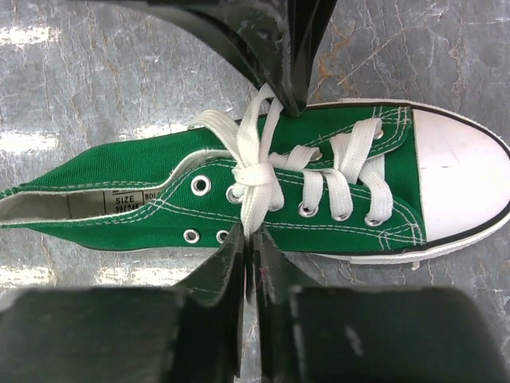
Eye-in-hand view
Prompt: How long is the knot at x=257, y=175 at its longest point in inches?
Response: 0.6

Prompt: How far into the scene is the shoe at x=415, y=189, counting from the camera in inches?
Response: 6.0

